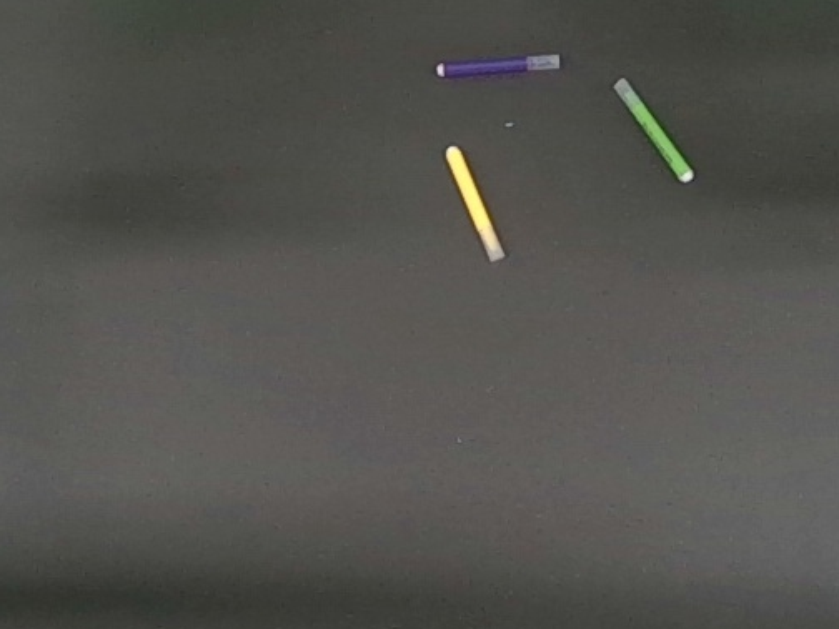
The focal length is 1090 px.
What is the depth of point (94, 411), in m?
1.066
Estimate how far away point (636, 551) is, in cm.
99.9
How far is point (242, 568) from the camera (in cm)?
100.9
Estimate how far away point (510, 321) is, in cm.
108.2
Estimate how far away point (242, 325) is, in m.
1.092
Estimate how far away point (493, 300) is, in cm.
108.8
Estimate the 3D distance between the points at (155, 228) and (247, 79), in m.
0.195
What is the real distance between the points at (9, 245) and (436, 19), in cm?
51.6
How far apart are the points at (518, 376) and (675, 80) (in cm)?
36.7
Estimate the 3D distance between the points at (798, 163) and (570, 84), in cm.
25.1
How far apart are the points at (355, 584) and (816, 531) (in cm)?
42.6
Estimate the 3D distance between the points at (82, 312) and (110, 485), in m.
0.180
